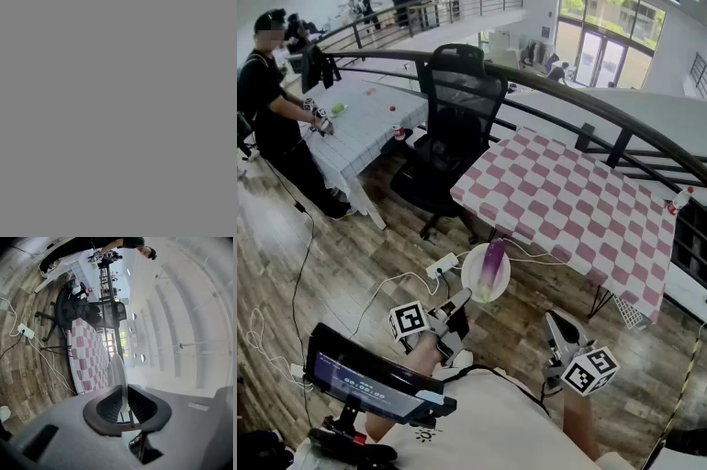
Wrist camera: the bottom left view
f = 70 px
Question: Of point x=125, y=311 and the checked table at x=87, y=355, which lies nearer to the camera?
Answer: The checked table at x=87, y=355

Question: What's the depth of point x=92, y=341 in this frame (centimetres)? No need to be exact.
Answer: 73 centimetres

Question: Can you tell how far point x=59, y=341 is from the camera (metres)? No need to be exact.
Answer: 1.04 metres

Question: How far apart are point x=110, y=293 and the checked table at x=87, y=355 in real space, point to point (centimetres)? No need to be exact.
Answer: 130 centimetres

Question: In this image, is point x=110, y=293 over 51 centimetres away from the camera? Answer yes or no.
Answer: Yes

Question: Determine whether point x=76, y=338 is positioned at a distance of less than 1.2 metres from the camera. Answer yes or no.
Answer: Yes

